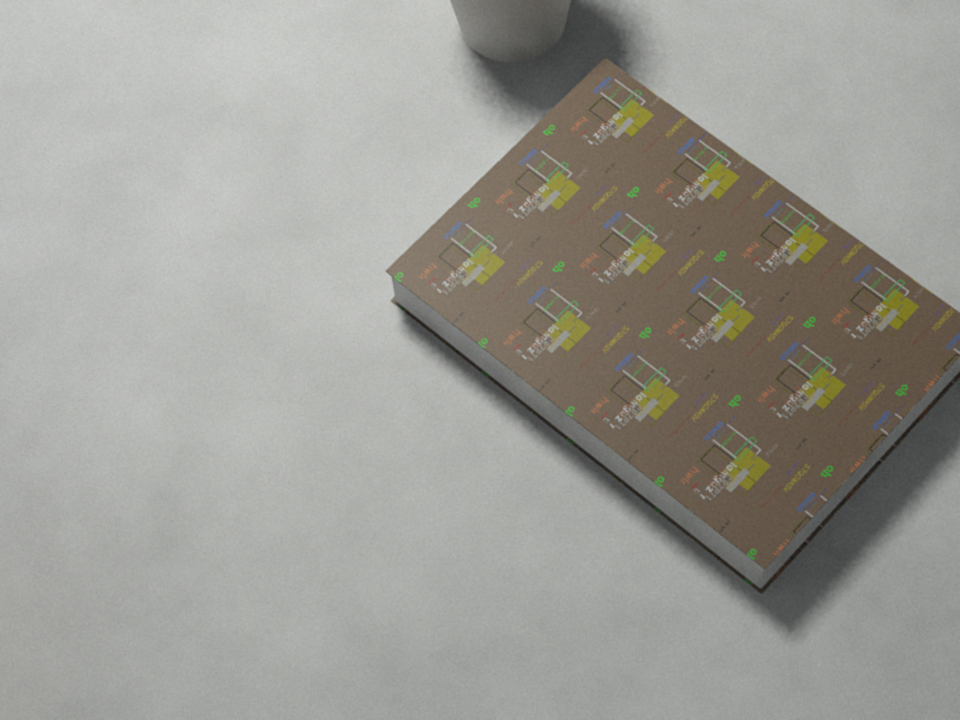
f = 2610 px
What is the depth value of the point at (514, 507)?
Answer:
1.27 m
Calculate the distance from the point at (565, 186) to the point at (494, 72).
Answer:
0.10 m
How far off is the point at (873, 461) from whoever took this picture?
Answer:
1.26 m
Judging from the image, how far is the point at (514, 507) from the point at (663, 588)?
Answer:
0.08 m
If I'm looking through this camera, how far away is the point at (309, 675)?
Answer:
1.23 m
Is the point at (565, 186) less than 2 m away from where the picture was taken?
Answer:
yes
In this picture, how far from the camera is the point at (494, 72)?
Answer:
1.38 m
